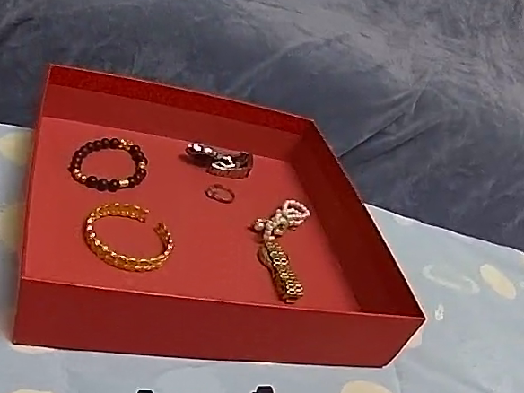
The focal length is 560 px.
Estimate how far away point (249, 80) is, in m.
0.836
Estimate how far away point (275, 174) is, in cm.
49.2
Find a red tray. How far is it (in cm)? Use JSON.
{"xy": [208, 302], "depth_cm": 27.9}
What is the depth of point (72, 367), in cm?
28.2
